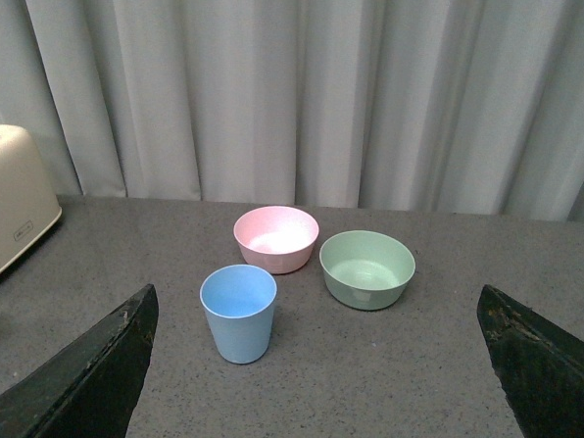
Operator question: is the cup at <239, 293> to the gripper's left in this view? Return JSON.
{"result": true}
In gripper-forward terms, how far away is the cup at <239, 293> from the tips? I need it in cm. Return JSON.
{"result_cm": 25.1}
